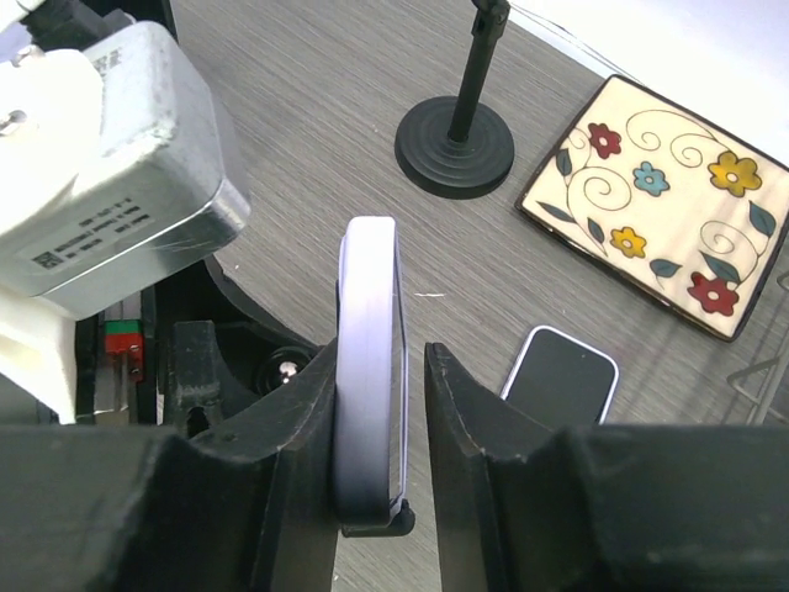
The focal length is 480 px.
> Which image half, left or right, should the arm drop a lid in so it shares a side with the flat-lying phone seen at (560,382)? Format: JSON
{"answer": "right"}
> Looking at a transparency of this image from the side where it reads correctly, is the floral plate seen at (647,188) to the right or left? Format: JSON
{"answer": "right"}
> If the camera pans steadily, which direction, right or left, makes the floral plate seen at (647,188) drop out of view soonest? Format: JSON
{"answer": "left"}
